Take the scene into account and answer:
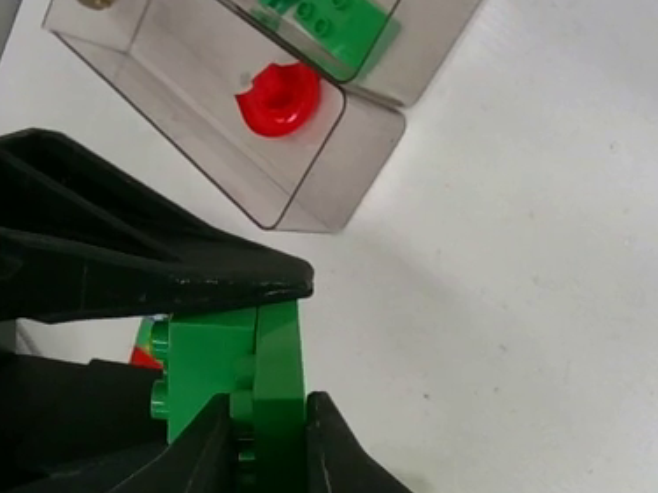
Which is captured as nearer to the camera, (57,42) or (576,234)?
(576,234)

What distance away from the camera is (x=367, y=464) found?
0.324ft

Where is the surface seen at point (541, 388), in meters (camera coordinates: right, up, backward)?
(0.100, -0.067, -0.325)

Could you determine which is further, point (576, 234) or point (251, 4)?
point (251, 4)

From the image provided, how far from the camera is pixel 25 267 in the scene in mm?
125

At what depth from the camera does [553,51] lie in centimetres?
33.0

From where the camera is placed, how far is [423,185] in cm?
36.3

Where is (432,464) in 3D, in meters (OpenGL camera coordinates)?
(0.054, -0.113, -0.354)

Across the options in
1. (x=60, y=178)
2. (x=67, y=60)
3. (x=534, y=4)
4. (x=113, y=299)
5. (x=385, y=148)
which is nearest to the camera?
(x=113, y=299)

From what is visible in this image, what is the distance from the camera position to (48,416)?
160mm

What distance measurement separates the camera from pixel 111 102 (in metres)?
0.50

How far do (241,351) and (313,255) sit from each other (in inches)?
9.79

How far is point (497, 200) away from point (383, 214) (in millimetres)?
63

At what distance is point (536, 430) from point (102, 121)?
1.196ft

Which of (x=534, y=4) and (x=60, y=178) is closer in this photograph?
(x=60, y=178)

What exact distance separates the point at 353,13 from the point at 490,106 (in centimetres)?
8.5

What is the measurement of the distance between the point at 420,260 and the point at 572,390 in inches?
3.88

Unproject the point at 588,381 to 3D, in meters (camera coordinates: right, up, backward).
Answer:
(0.117, -0.061, -0.314)

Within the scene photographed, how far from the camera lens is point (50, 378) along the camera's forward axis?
0.583ft

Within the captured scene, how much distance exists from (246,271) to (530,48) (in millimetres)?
231

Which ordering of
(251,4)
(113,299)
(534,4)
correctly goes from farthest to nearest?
(251,4), (534,4), (113,299)

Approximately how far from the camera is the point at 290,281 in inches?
6.50

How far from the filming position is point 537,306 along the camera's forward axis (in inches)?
12.93
